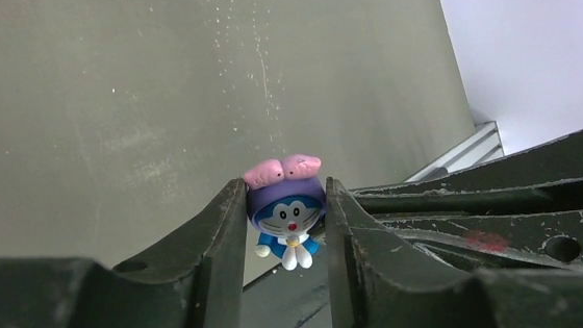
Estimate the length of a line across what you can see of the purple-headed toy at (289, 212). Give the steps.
Real size ≈ 2.1 cm
Edges: (249, 218), (324, 208)
Apparent size = √((324 - 249)² + (218 - 208)²) = 76 px
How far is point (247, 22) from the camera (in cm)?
40.1
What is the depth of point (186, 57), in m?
0.353
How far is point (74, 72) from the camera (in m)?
0.292
